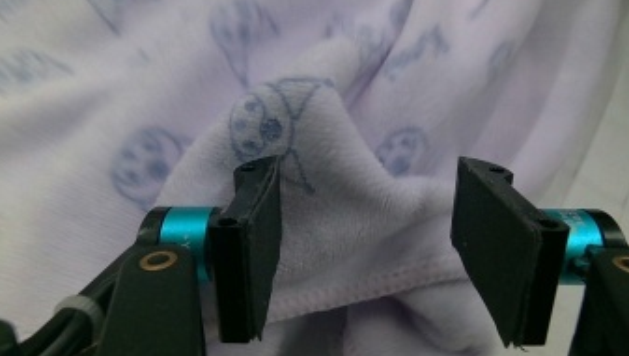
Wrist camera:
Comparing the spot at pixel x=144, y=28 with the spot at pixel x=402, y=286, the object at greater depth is the spot at pixel x=144, y=28.
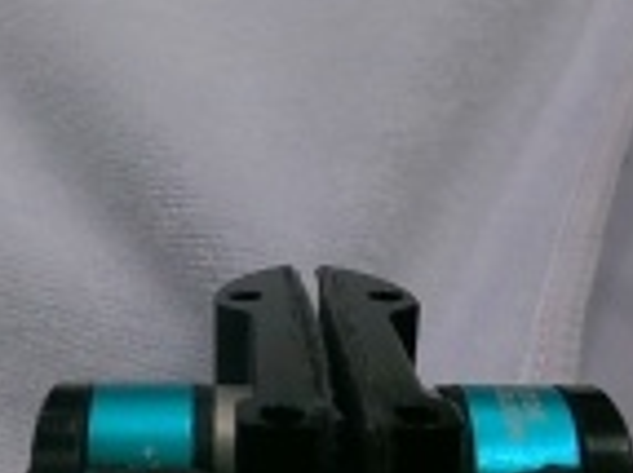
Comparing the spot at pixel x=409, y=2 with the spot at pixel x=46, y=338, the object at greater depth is the spot at pixel x=409, y=2.
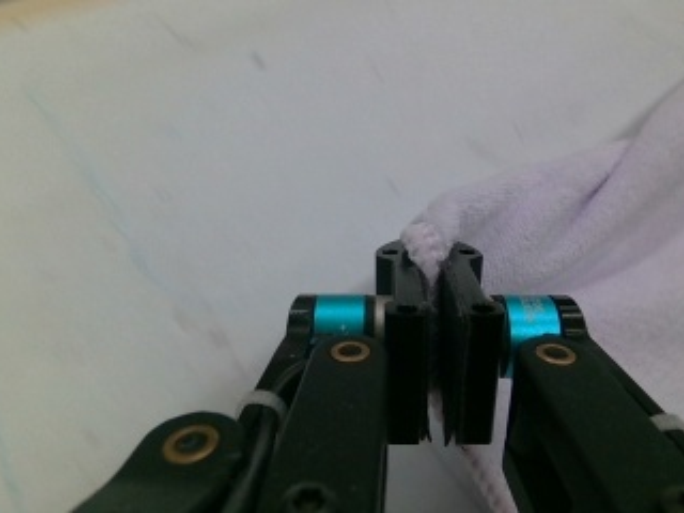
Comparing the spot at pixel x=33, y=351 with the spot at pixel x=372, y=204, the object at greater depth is the spot at pixel x=372, y=204.
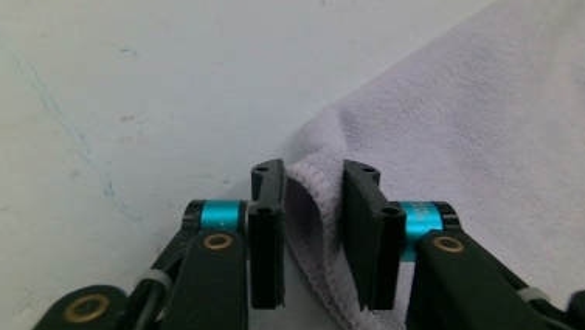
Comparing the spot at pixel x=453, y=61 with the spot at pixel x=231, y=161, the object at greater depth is the spot at pixel x=453, y=61.
